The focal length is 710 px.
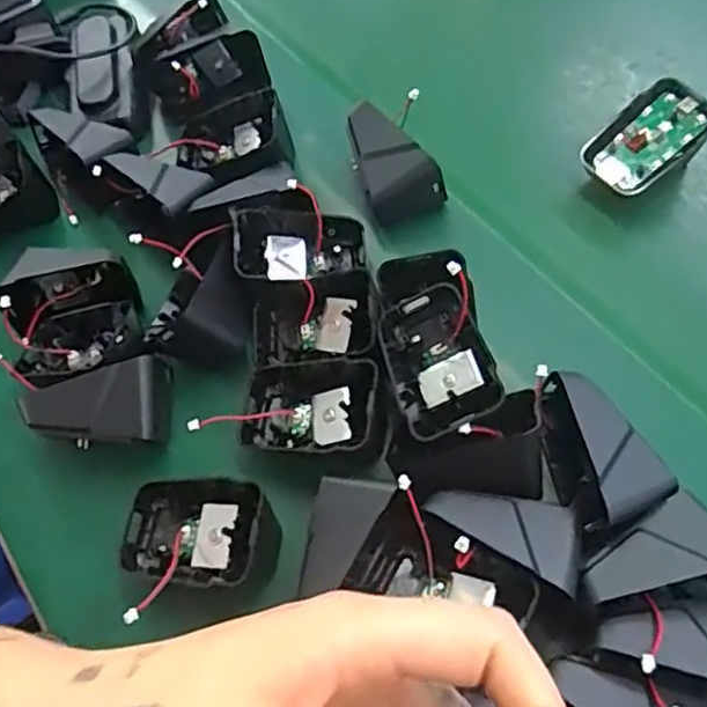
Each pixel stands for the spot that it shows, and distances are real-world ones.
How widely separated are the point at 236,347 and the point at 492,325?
132 millimetres

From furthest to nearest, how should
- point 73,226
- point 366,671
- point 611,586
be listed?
point 73,226 > point 611,586 > point 366,671

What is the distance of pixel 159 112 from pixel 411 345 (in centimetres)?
26.7

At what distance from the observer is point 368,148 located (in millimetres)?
386

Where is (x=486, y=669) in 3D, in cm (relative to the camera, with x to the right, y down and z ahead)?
(3.4, 8.0, 18.4)

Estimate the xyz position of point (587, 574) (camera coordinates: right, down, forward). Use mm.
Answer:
(90, 85, 279)

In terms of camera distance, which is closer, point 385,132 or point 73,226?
point 385,132

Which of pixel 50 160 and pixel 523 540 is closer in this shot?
pixel 523 540

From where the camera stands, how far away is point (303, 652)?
181mm

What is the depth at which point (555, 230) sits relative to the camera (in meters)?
0.400

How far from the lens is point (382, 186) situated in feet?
1.236

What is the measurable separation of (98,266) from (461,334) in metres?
0.200

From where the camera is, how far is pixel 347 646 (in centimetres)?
18.2

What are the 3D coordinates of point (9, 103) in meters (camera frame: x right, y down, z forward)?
(-0.238, -0.174, 0.485)

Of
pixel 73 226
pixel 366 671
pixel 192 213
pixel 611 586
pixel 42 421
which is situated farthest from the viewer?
pixel 73 226

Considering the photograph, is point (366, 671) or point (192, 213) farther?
point (192, 213)

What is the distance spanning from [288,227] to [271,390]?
0.304ft

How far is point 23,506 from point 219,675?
0.737 feet

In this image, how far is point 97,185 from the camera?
1.425 ft

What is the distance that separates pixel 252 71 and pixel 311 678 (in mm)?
382

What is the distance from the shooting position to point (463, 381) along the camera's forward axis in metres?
0.315

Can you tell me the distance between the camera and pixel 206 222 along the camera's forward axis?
1.230 feet

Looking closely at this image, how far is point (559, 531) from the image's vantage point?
0.952 ft
